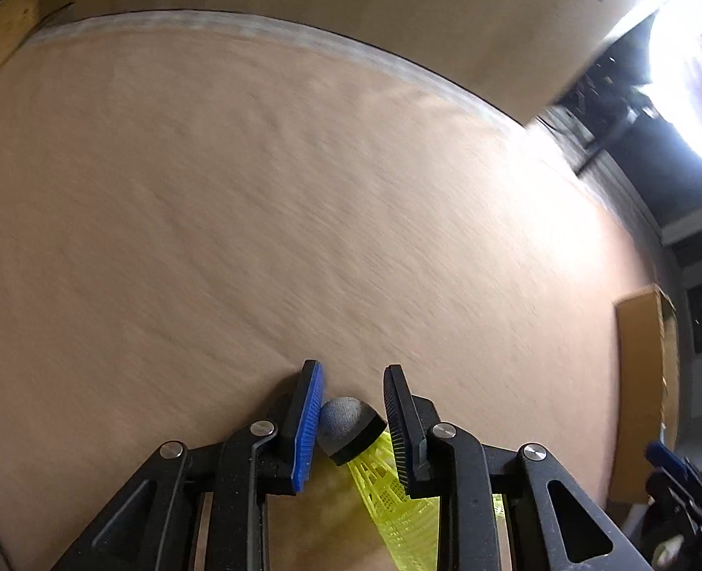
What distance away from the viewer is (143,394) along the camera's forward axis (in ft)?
0.318

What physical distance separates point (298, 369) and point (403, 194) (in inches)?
4.57

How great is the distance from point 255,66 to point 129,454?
0.237 m

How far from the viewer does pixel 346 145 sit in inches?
6.67

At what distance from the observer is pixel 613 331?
0.836 feet

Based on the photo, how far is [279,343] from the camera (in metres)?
0.125

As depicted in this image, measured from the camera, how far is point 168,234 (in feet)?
0.389

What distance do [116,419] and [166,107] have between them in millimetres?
166

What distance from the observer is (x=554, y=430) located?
0.175 meters

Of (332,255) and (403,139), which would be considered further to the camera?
(403,139)

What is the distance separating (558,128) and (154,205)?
1.766 feet

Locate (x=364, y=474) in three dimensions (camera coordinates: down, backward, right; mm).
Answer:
(71, -98, 5)

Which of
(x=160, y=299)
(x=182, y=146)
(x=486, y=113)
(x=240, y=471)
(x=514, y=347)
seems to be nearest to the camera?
(x=240, y=471)

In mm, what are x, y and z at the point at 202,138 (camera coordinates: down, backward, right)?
(-80, -137, -80)

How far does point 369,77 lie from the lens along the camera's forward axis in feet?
0.660

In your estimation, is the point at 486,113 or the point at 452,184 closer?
the point at 452,184

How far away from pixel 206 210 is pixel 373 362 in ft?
0.347

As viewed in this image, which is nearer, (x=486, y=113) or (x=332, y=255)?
(x=332, y=255)

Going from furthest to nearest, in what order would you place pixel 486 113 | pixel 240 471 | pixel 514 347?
pixel 486 113, pixel 514 347, pixel 240 471

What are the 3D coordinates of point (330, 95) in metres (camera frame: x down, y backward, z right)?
(-0.130, -0.179, -0.014)

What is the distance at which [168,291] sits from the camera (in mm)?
113

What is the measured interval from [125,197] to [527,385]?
0.261 meters

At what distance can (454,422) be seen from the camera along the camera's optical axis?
0.145 m
